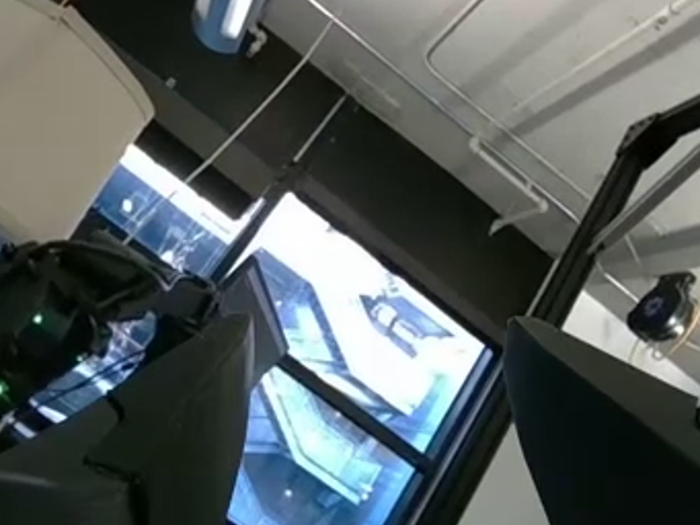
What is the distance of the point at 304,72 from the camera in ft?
11.785

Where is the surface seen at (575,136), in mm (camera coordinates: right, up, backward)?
(1053, 593, -3135)

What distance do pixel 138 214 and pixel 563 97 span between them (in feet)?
7.013

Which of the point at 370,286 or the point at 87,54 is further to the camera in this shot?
the point at 370,286

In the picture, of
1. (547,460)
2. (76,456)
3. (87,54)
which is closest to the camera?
(76,456)

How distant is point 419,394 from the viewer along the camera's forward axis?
3698 millimetres

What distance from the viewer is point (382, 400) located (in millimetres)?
3635

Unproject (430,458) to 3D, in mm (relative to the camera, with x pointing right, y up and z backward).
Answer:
(427, -1057, -3680)

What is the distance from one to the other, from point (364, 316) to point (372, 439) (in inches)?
26.02

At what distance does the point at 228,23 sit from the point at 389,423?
2.200m

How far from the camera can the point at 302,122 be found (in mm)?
3553

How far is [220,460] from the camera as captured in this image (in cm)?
8.5

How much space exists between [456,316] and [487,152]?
92.3cm

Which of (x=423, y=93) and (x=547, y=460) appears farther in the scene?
(x=423, y=93)

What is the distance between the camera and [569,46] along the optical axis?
8.882 feet

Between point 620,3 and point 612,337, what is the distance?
187.5 cm

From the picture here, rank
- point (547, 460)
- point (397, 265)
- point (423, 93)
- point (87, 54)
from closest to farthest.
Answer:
1. point (547, 460)
2. point (87, 54)
3. point (423, 93)
4. point (397, 265)

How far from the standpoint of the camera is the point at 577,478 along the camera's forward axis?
0.279 feet

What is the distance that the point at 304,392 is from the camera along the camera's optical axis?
11.700 ft

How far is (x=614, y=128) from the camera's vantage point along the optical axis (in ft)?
9.726

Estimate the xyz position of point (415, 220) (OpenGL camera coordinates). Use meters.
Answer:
(0.356, 0.235, -3.681)

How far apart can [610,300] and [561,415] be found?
3.864 meters
